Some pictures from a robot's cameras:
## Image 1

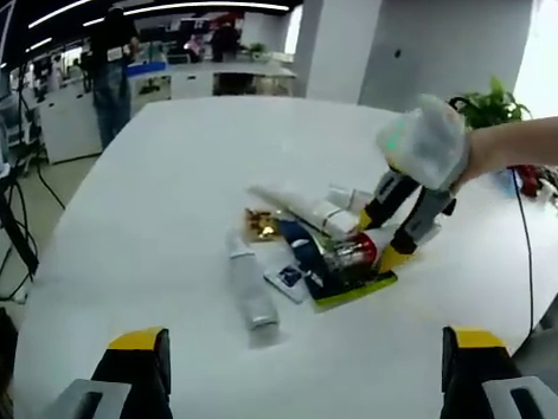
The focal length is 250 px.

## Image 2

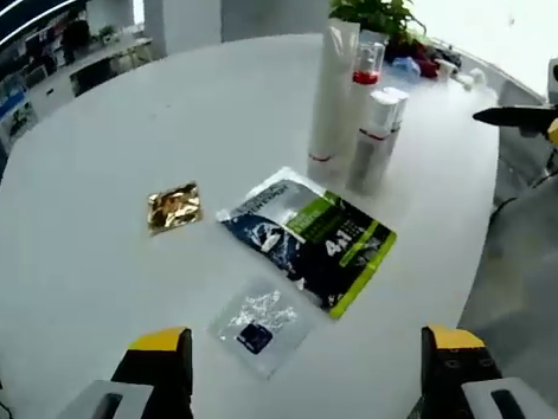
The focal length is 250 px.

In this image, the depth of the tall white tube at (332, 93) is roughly 22.0 cm.
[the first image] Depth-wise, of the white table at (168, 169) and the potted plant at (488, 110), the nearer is the white table.
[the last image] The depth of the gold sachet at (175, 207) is 27.1 cm.
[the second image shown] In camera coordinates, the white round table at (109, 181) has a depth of 30.4 cm.
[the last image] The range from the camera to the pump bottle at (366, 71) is 23.6 cm.
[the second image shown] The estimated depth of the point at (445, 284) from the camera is 20.8 cm.
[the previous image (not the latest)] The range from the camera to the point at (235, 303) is 24.0 cm.
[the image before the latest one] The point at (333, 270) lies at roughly 27.4 cm from the camera.
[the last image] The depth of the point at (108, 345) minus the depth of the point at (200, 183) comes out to -13.6 cm.
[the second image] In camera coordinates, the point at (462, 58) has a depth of 134.4 cm.
